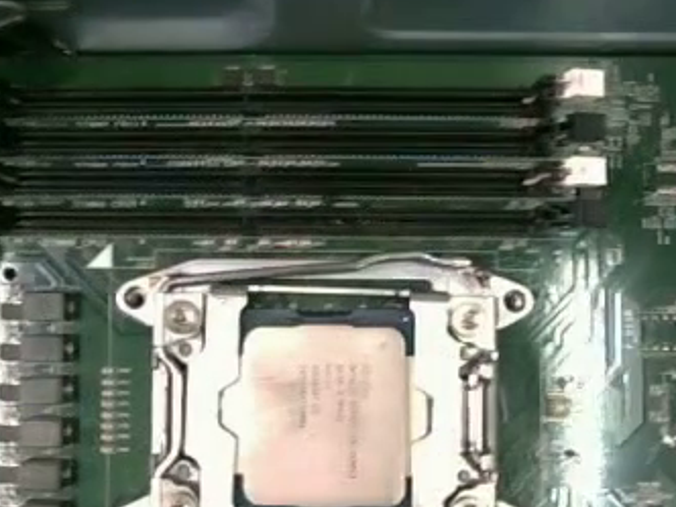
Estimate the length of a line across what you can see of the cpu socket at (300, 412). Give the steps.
Real span ≈ 8.2 cm
Edges: (153, 412), (493, 412)
Span in the image = 493 - 153 = 340 px
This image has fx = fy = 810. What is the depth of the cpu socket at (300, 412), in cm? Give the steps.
Depth = focal length × real span / span in the image = 810 × 8.2 / 340 = 19.5 cm
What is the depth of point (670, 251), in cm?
20.0
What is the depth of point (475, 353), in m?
0.194
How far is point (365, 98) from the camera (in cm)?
20.2
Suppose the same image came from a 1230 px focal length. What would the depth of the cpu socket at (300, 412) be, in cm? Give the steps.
Depth = focal length × real span / span in the image = 1230 × 8.2 / 340 = 29.7 cm
